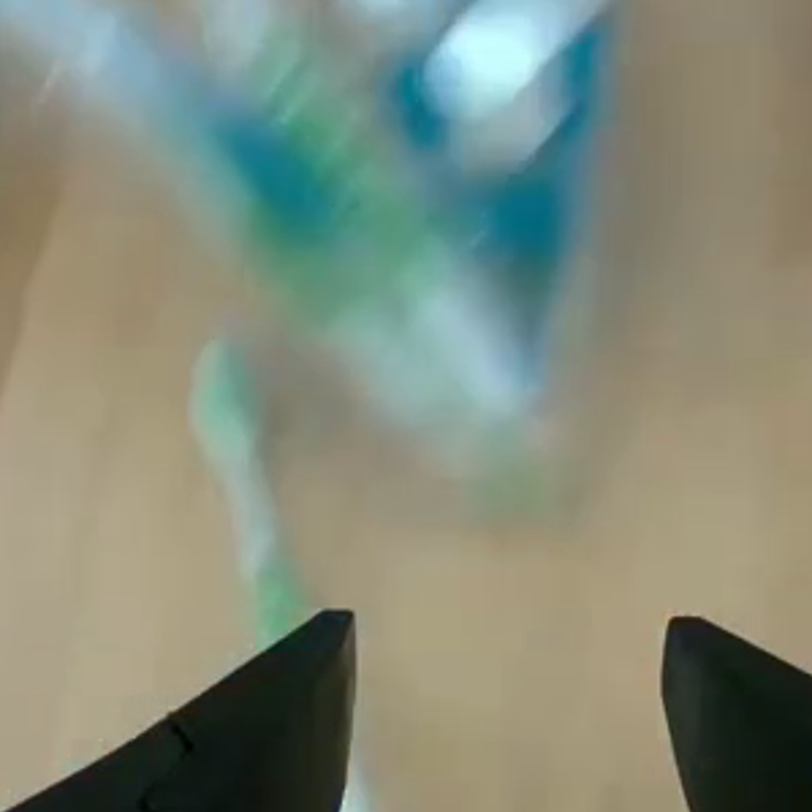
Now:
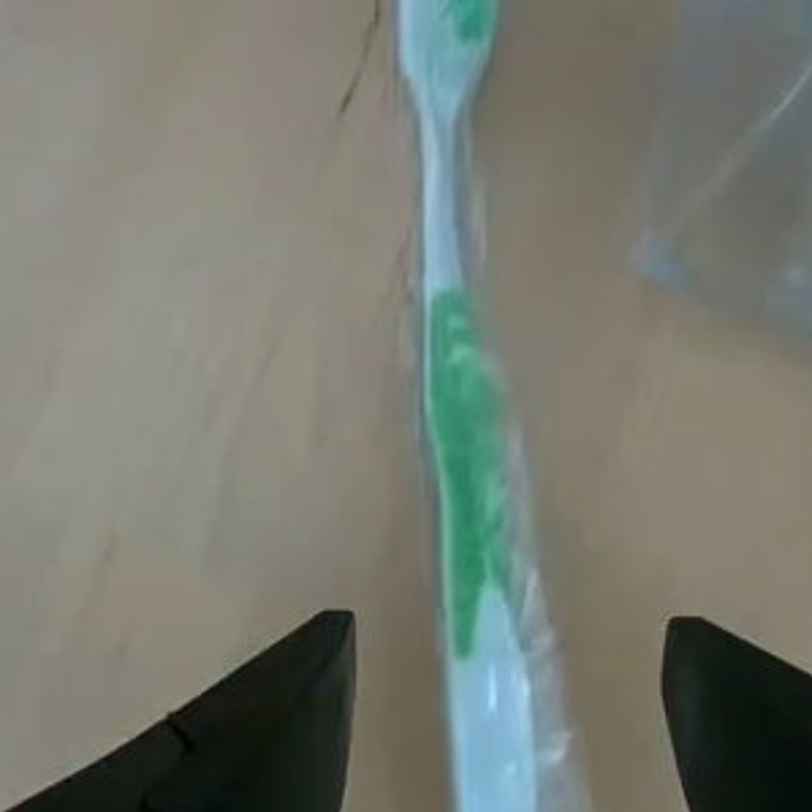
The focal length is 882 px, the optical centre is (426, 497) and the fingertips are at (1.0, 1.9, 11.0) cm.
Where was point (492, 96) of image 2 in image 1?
[282, 449]
